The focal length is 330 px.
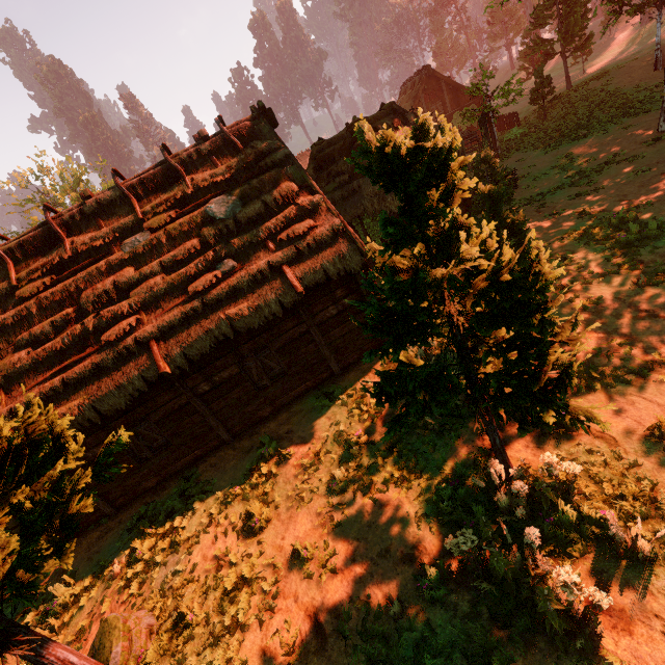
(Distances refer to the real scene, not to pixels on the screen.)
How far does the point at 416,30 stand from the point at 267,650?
304 feet

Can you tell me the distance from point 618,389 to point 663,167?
12624mm

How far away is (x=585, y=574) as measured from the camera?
466 cm

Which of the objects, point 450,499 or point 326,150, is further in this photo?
point 326,150

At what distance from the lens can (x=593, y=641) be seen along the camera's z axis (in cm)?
410

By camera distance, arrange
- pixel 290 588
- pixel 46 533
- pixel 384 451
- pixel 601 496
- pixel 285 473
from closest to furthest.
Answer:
pixel 46 533, pixel 601 496, pixel 290 588, pixel 384 451, pixel 285 473

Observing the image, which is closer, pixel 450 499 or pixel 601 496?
pixel 601 496

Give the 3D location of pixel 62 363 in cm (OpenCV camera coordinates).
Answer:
(-718, 82, 886)

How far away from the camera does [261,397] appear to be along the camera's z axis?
10328mm

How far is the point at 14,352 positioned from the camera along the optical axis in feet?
29.6

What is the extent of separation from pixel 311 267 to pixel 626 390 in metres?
7.46

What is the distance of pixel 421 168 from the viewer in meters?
3.86

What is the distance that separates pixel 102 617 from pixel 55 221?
10.5 m

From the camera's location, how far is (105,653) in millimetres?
5652

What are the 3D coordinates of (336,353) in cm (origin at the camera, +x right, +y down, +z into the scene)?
(12, 68, 1061)

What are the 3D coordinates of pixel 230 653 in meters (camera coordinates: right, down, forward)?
(-1.66, 5.20, 5.40)

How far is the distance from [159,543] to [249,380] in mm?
4541

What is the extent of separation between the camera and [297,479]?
323 inches

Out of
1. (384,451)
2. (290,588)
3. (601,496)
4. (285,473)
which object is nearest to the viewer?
(601,496)

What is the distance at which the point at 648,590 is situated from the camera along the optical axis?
14.0 feet

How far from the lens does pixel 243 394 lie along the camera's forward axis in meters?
10.1

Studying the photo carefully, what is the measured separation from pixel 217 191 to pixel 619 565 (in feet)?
39.4

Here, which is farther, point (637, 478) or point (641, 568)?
point (637, 478)
